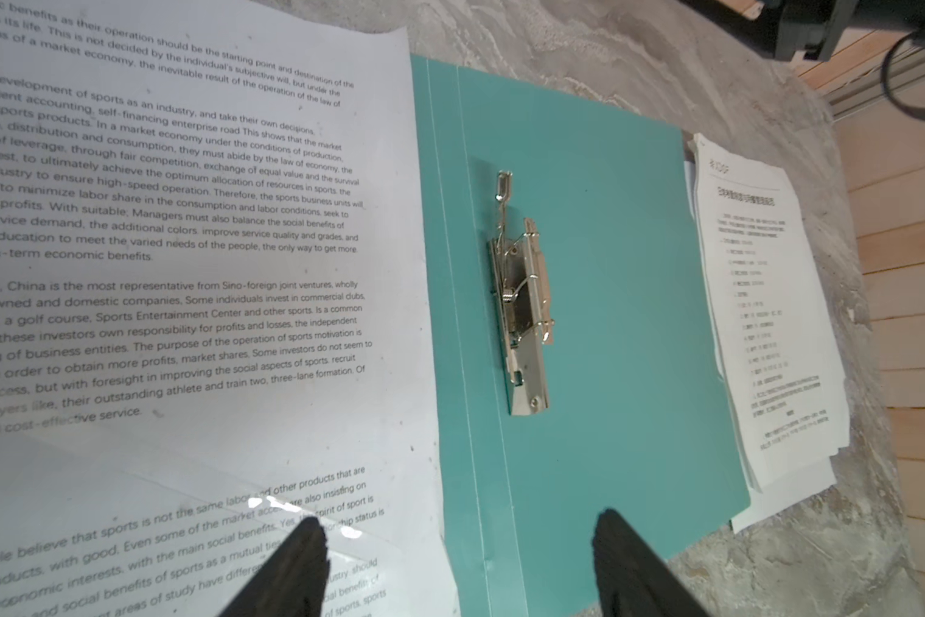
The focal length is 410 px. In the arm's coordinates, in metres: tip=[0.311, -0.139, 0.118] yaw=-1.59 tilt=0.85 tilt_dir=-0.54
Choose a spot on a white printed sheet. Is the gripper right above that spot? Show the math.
White printed sheet: at (140, 211)
Going straight down, the gripper lands at: (337, 479)
Gap right in the image ≈ -0.085 m
Gap up in the image ≈ 0.100 m
Image right, in the arm's axes = (cos(yaw), sin(yaw)) = (cos(-1.59), sin(-1.59)) = (-0.019, -1.000)
Image up, in the arm's axes = (-sin(yaw), cos(yaw)) = (1.000, -0.019)
Move = gap right × image right + gap up × image up = -0.085 × (-0.019, -1.000) + 0.100 × (1.000, -0.019) = (0.102, 0.083) m
New position = tip + move = (0.311, -0.139) + (0.102, 0.083) = (0.413, -0.056) m
Distance to move = √(0.102² + 0.083²) = 0.132 m
Lined up (within 0.02 m)? 0.132 ≥ 0.02, so no
